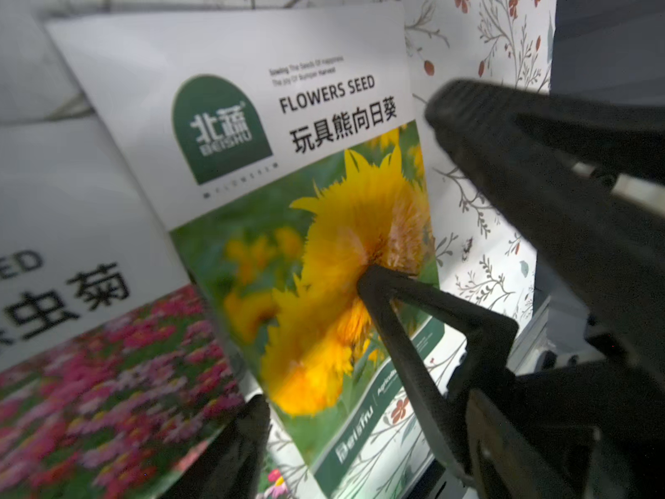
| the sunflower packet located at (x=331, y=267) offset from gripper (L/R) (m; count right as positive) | -0.013 |
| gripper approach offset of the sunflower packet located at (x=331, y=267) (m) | 0.036 |
